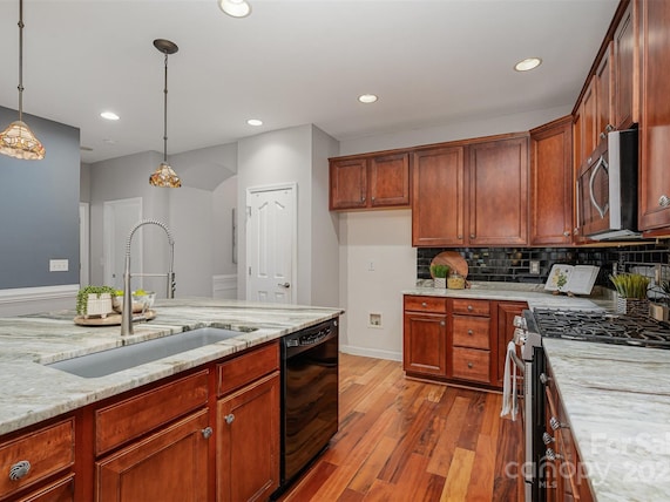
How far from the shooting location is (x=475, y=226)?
342 centimetres

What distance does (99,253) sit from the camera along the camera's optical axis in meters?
5.57

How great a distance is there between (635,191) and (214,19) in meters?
2.33

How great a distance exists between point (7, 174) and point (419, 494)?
447cm

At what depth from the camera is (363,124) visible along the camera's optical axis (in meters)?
3.80

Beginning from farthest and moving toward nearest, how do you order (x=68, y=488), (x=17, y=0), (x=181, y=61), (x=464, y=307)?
(x=464, y=307), (x=181, y=61), (x=17, y=0), (x=68, y=488)

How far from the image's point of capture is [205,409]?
4.56ft

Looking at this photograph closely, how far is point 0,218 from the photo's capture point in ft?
11.0

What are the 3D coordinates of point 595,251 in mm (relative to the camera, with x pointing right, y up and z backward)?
(2407, -4, -3184)

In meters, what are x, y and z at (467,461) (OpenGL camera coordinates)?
(0.83, -1.31, -2.15)

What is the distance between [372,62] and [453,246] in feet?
6.42

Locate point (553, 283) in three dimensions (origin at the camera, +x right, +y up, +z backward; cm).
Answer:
(200, -29, -316)

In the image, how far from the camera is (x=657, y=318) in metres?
1.81

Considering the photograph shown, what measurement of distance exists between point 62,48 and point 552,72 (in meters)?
3.55

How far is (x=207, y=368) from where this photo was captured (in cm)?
140

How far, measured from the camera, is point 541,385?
4.96 ft

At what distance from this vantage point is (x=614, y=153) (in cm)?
137

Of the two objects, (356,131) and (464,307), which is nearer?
(464,307)

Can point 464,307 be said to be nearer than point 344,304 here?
Yes

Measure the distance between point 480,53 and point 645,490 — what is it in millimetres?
2590

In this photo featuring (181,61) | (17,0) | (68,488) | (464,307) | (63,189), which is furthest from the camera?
(63,189)

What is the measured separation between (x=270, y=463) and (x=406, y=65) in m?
2.71
